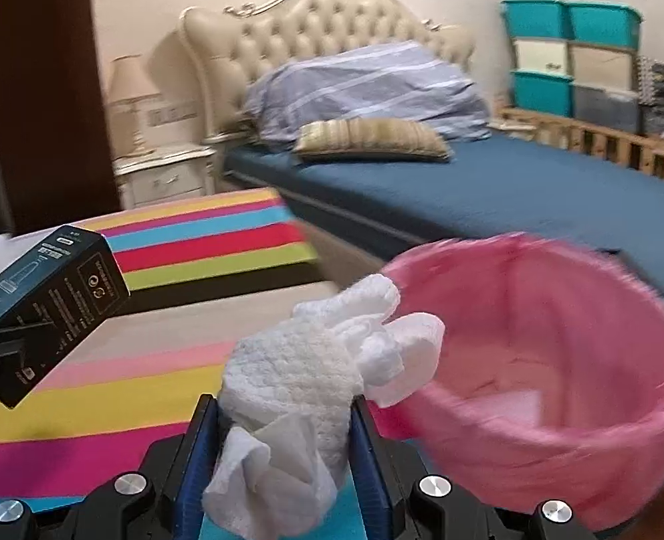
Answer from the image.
the pink-lined bin at (545, 373) camera range: 35.3cm
farther target (point (69, 397), the crumpled white paper towel at (311, 393)): point (69, 397)
point (594, 464) camera range: 14.4cm
estimated depth of point (348, 255): 119.6cm
